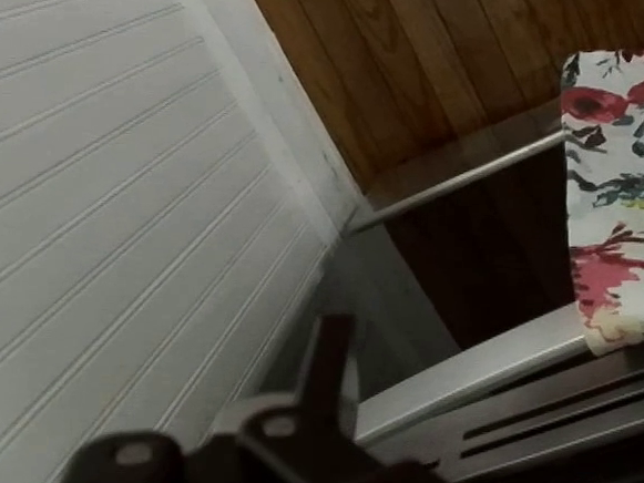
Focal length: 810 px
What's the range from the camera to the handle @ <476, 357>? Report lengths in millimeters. Measured from the camera, the handle @ <476, 357> is 459 millimeters away.
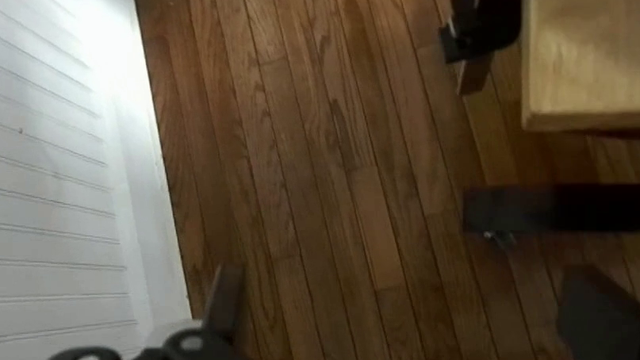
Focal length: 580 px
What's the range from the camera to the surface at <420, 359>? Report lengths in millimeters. Measured from the camera, the surface at <420, 359> is 985 millimeters away.
